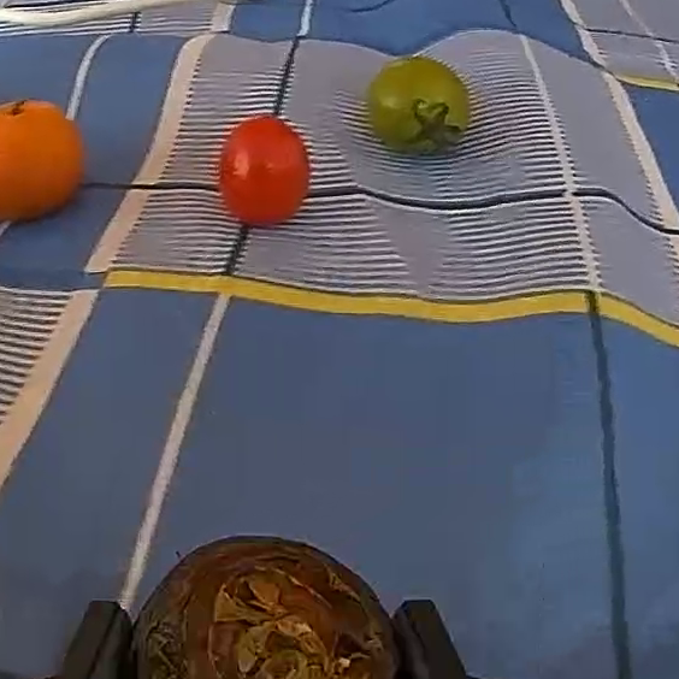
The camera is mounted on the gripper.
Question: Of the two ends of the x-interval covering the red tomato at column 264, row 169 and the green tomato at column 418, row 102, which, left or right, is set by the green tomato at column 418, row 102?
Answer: right

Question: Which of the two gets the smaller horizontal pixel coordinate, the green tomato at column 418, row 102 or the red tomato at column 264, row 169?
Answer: the red tomato

